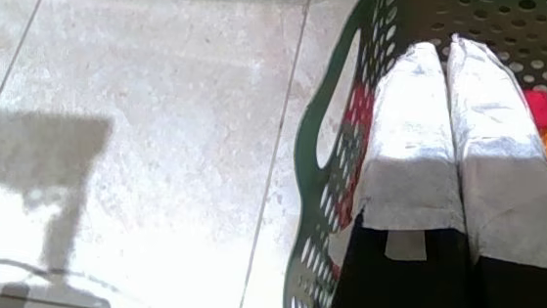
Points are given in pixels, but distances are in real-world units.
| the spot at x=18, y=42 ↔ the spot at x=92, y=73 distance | 4.1 inches |
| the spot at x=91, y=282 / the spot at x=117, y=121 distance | 7.1 inches |
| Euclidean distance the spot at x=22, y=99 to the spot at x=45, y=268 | 8.0 inches |
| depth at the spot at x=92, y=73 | 31.6 inches |
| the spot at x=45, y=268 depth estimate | 28.9 inches |
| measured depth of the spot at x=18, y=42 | 32.5 inches |
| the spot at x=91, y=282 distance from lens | 28.5 inches |
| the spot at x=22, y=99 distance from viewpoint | 31.5 inches |
